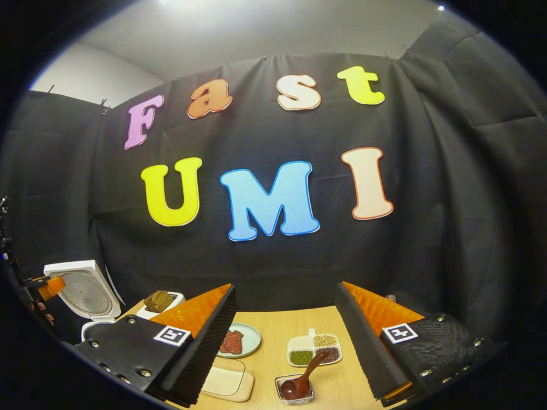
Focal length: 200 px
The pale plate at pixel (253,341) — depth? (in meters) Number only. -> 0.48
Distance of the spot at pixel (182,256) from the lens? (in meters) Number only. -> 0.74
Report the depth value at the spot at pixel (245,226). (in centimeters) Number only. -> 70
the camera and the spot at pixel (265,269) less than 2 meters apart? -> yes
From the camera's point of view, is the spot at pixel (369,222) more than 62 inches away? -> no
